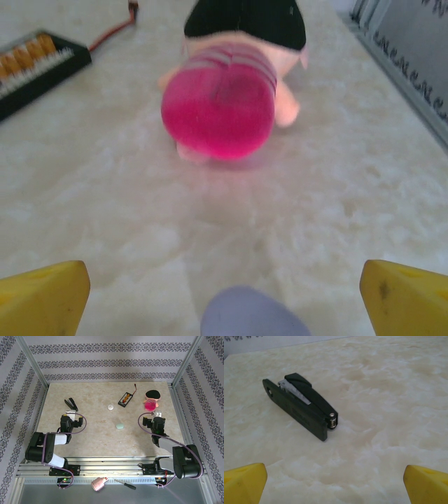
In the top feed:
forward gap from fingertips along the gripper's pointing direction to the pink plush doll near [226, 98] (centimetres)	11.6
